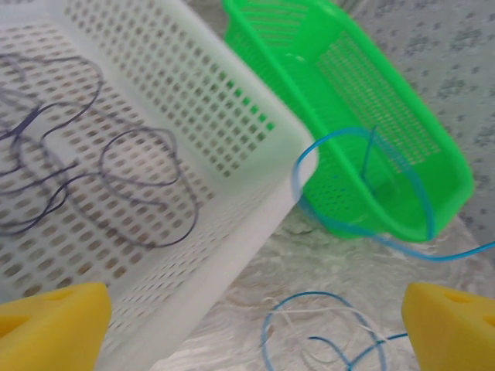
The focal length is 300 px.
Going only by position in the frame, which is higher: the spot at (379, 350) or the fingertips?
the fingertips
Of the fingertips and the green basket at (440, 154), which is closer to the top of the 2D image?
the green basket at (440, 154)
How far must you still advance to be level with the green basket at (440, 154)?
about 351 millimeters
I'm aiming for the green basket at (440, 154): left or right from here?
right
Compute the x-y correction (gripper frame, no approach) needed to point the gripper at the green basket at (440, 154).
right: 271 millimeters, down: 76 millimeters
